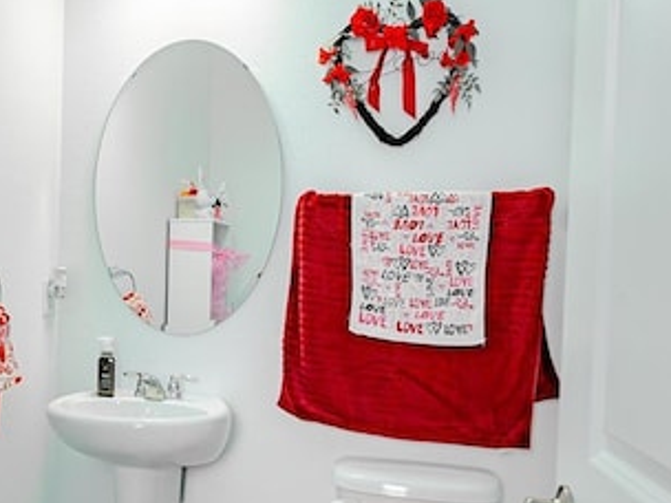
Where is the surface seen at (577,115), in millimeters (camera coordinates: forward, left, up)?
(942, -275, 157)

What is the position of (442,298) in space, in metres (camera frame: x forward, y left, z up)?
(1.98, -0.27, -0.13)

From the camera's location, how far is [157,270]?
86.7 inches

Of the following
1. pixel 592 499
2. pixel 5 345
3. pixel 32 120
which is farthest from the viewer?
pixel 32 120

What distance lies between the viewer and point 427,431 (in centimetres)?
200

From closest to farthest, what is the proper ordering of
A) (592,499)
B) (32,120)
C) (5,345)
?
(592,499)
(5,345)
(32,120)

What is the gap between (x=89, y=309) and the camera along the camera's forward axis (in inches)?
87.7

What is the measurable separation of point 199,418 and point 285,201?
0.70 metres

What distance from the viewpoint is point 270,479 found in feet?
6.98

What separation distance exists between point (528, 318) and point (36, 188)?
57.6 inches

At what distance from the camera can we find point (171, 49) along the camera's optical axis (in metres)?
2.24

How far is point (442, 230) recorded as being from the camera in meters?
1.99

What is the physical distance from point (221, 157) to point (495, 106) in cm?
78

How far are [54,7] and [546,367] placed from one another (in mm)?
1808

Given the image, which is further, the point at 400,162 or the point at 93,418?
the point at 400,162

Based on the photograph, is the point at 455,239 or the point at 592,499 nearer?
the point at 592,499

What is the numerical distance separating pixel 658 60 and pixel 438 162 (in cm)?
145

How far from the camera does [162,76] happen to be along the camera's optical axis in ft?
7.36

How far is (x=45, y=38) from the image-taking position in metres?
2.17

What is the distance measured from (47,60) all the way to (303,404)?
4.38ft

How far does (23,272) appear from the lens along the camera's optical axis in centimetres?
203

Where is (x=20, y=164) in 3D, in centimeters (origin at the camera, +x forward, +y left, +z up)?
(203, 94, 27)
